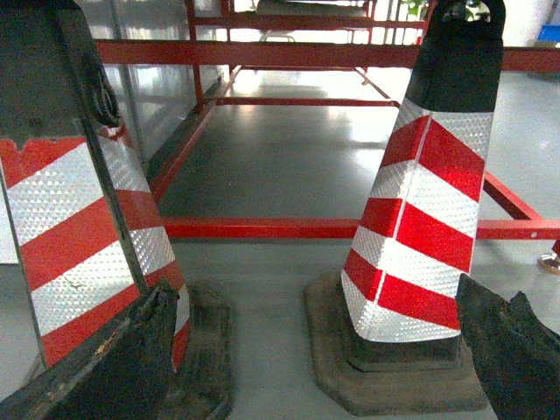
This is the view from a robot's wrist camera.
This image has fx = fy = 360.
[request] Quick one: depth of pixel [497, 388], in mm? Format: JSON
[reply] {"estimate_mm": 86}
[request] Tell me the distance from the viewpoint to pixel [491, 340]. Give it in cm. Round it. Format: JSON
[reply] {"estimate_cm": 9}
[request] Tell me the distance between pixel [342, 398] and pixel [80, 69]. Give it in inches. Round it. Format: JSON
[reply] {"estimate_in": 24}
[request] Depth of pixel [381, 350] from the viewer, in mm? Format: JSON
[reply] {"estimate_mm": 638}
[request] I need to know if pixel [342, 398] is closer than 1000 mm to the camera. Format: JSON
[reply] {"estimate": true}
